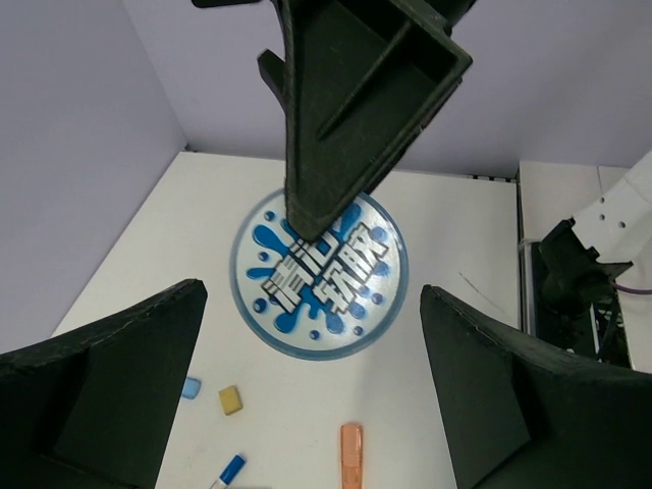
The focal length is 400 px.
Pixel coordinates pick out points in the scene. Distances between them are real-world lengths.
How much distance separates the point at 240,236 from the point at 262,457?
44.3 cm

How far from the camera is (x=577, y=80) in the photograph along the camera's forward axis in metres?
0.61

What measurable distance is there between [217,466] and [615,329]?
558mm

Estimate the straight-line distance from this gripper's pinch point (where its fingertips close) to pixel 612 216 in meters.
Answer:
0.41

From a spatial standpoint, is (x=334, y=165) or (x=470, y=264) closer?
(x=334, y=165)

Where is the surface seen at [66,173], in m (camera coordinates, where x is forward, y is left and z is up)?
(0.629, 0.412, 0.119)

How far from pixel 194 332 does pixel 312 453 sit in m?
0.41

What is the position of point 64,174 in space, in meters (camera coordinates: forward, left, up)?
(0.626, 0.413, 0.116)

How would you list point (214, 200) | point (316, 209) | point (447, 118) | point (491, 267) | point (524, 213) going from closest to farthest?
point (316, 209) < point (491, 267) < point (524, 213) < point (447, 118) < point (214, 200)

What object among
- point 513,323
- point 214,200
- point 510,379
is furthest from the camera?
point 214,200

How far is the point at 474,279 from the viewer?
2.012ft

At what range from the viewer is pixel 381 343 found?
566 mm

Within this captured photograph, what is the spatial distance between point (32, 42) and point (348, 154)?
0.64 m

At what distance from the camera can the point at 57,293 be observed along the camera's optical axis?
0.64 meters

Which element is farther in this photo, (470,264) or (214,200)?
(214,200)

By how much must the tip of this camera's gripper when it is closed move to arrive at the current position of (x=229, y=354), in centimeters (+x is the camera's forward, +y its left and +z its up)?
(43.2, 13.4, -13.7)

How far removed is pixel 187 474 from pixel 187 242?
0.38 meters

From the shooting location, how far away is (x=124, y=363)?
0.09 metres

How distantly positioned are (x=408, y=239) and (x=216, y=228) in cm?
34.5

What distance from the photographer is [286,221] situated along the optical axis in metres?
0.14

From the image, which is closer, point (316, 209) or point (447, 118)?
point (316, 209)

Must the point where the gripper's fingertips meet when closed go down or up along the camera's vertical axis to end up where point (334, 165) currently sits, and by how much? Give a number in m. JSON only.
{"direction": "up", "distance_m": 0.045}

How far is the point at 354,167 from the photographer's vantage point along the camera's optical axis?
13.7 cm

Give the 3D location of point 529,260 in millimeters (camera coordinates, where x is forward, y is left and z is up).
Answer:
(612, -313, -18)

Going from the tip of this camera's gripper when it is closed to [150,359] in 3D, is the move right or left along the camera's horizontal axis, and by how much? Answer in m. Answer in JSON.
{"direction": "left", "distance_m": 0.042}

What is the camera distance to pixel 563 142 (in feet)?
2.27

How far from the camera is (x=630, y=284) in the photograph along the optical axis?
57.7 centimetres
